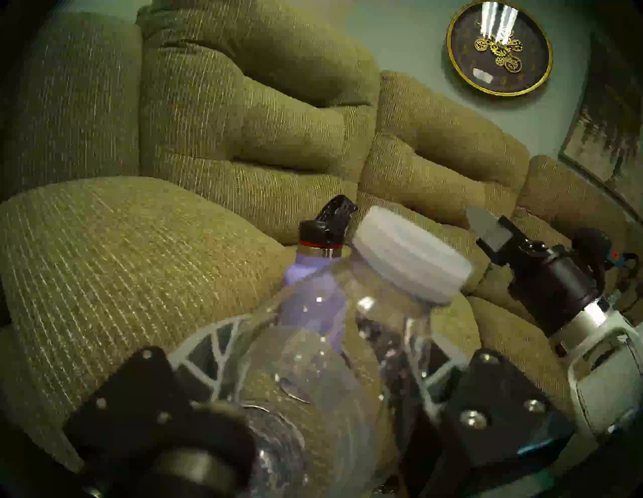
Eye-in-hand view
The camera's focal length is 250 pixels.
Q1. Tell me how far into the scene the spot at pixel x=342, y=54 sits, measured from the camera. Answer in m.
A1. ~0.638 m

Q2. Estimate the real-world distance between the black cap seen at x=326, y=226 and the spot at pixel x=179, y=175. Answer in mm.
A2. ~389 mm

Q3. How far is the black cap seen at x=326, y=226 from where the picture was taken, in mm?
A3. ~234 mm

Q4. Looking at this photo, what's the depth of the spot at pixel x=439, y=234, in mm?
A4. ~881 mm

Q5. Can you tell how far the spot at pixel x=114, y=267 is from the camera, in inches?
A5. ~7.0 in

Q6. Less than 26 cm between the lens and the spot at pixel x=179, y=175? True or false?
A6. false

